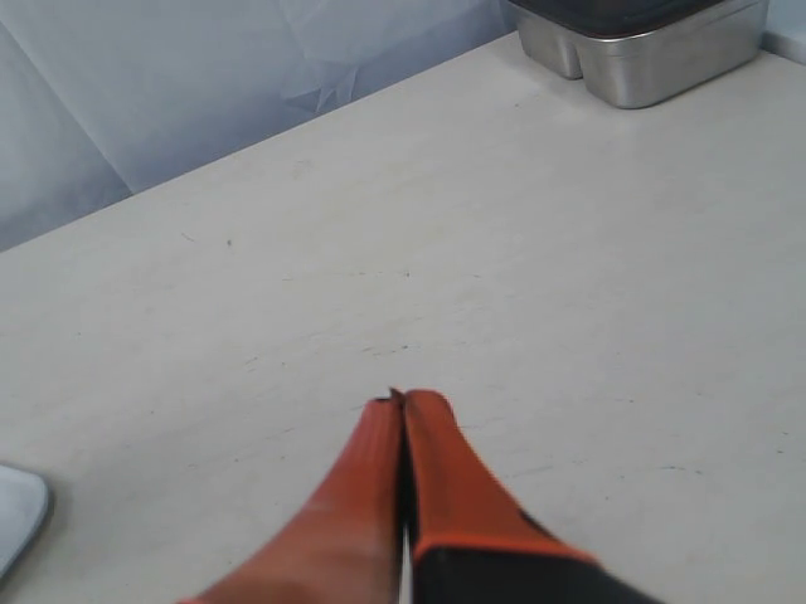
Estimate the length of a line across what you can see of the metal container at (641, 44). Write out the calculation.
Actual size ~ 20.0 cm
Edges: (527, 54), (756, 54)
Apparent size = 756 - 527 = 229 px
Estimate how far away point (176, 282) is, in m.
0.503
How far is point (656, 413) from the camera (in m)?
0.281
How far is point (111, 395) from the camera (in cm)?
41.9
